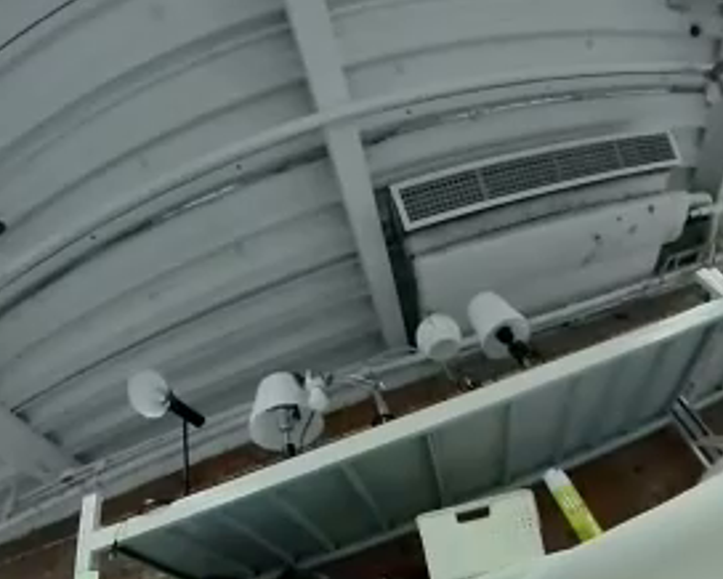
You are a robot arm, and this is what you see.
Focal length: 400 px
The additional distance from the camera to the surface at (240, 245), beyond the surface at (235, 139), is 0.21 m.
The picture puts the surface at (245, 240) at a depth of 1.63 m.
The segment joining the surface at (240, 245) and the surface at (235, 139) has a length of 0.41 m.
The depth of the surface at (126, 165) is 1.35 m.
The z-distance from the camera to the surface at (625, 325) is 1.74 m.
